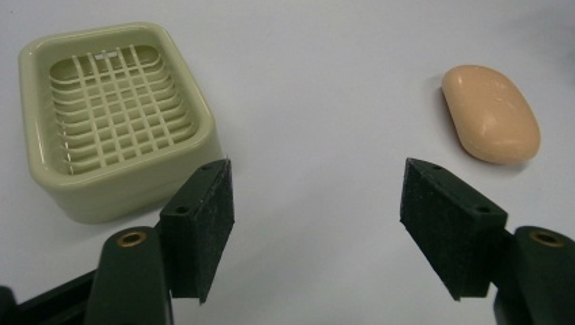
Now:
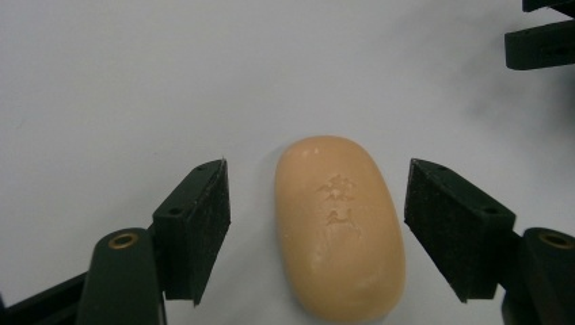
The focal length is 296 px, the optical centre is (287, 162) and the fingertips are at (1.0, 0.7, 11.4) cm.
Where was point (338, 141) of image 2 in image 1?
[486, 68]
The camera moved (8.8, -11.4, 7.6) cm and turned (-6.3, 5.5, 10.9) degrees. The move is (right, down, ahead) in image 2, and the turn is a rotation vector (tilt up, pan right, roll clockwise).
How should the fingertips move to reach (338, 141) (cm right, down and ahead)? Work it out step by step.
In image 1: (486, 68)
Lens distortion: small
Without the rotation = (486, 68) rotated by (6.3, -5.5, -10.9) degrees = (432, 4)
Shift in y = 4 - 141 = -137 px
Pixels from centre = 4 - 162 = -158 px
Depth = (focal length * move down - pixels from centre * move ahead) / shift = (296 * (-11.4) - (-158) * 7.6) / (-137) = (-3374.4 - (-1200.8)) / (-137) = -2173.6 / (-137) = 15.9 cm
Right of the camera = (x - centre x) * depth / focal length = (338 - 287) * 15.9 / 296 = 2.7 cm
Down from the camera = (y - centre y) * depth / focal length = (141 - 162) * 15.9 / 296 = -1.1 cm
From the fingertips = (right, down, depth) - fingertips = (2.7, -1.1, 15.9) - (1.0, 0.7, 11.4) = (1.7, -1.8, 4.5) cm
Between the fingers? no
